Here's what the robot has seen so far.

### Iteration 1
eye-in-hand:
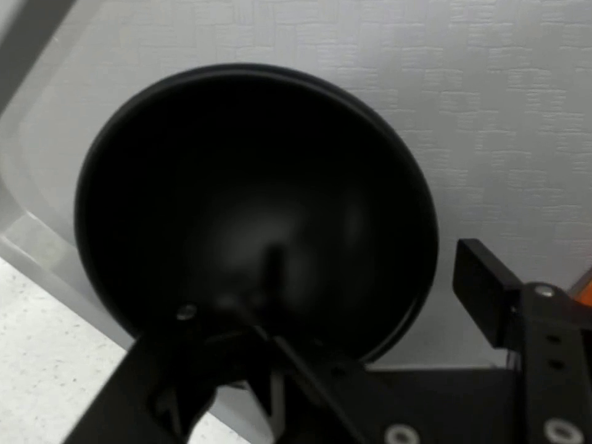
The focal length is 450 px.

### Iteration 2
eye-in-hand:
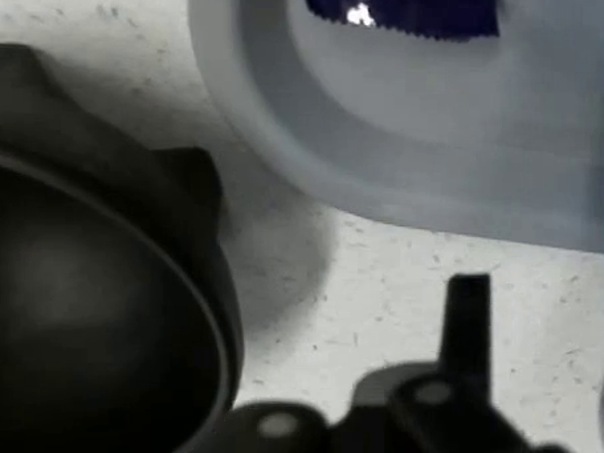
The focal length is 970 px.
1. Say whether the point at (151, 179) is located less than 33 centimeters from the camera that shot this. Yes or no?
Yes
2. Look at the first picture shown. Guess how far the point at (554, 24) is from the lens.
16.8 centimeters
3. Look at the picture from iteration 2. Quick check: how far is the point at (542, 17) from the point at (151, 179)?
10.0 centimeters
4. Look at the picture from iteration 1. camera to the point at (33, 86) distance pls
19.7 centimeters
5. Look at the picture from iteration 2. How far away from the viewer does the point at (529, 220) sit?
25.7 centimeters
